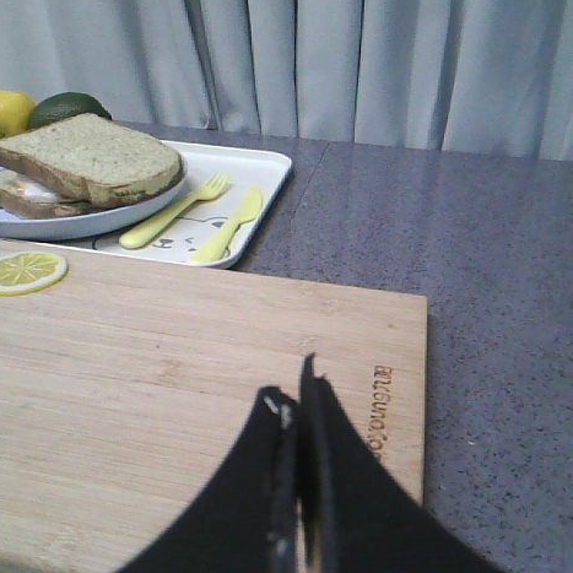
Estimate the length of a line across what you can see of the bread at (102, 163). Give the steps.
Actual size ≈ 14.4 cm
Opposite edges: (20, 133), (169, 188)
Size in the image = √((169 - 20)² + (188 - 133)²) = 159 px
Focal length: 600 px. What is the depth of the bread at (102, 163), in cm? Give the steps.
Depth = focal length · actual size / size in the image = 600 · 14.4 / 159 = 54.3 cm
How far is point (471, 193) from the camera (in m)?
0.626
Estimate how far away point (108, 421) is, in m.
0.311
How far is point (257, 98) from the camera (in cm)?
76.3
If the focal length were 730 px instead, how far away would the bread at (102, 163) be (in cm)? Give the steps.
Depth = focal length · actual size / size in the image = 730 · 14.4 / 159 = 66.1 cm
